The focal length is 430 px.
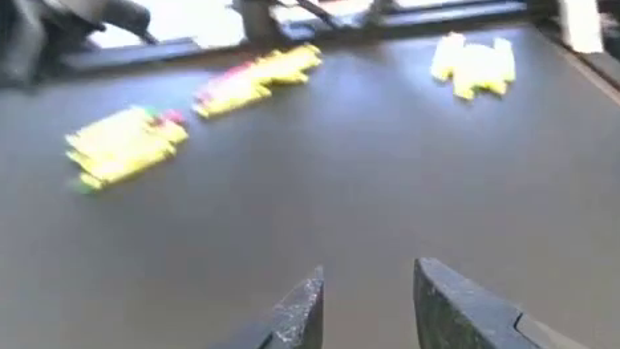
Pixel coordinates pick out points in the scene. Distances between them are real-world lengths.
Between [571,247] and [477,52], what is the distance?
28.3 cm

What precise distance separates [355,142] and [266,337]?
326mm

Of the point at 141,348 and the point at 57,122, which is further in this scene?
the point at 57,122

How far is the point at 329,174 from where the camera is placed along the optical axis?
35.6cm

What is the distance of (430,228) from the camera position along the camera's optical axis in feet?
0.966

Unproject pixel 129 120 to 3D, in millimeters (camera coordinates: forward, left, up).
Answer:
(465, 192, 57)

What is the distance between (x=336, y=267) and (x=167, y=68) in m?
0.403

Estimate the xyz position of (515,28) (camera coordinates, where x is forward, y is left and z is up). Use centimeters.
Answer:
(53.5, -25.4, 18.0)

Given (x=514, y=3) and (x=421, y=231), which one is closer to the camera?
(x=421, y=231)

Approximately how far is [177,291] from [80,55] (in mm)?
472

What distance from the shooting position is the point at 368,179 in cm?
34.5

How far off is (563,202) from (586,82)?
0.187 metres

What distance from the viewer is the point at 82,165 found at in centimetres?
40.6

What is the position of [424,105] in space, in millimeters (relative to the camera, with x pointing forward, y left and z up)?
(422, -111, 67)

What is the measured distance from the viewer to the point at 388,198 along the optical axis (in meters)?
0.325

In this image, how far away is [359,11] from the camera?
0.568 metres

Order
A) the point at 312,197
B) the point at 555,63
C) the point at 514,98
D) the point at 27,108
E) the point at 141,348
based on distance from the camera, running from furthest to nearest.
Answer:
the point at 27,108 > the point at 555,63 > the point at 514,98 > the point at 312,197 > the point at 141,348

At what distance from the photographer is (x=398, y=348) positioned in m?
0.227

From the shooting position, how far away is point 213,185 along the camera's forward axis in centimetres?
36.4

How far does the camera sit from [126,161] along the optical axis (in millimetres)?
398

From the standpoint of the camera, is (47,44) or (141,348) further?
(47,44)

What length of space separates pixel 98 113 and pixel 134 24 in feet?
0.789

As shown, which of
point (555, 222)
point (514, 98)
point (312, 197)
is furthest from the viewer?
point (514, 98)
